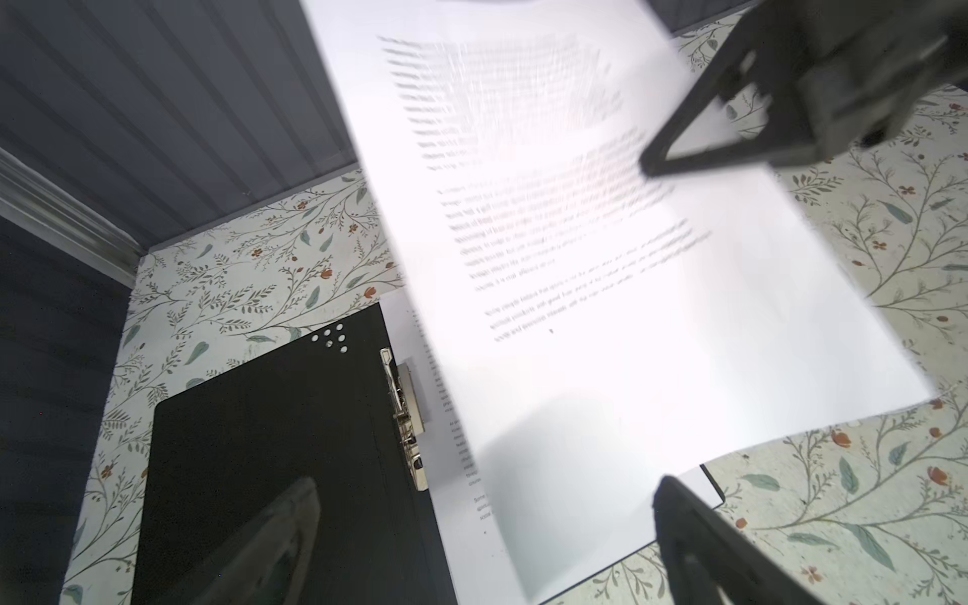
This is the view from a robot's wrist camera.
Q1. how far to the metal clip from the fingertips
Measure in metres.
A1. about 0.247m

